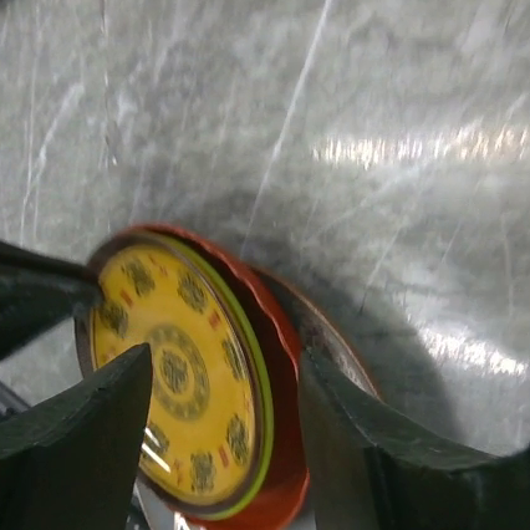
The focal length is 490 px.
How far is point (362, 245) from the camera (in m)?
0.210
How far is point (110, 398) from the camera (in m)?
0.100
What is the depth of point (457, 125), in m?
0.175
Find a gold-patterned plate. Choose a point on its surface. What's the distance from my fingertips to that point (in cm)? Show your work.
Where the fingertips would meet: at (222, 356), depth ~ 14.9 cm
Gold-patterned plate: at (207, 450), depth ~ 25.7 cm
Forward = object depth - fingertip depth = 25.7 - 14.9 = 10.8 cm
Right of the fingertips ~ -1.2 cm
Down from the fingertips ~ 6.3 cm
Distance = sqrt(forward**2 + right**2 + down**2) = sqrt(10.8**2 + (-1.2)**2 + 6.3**2) = 12.6 cm
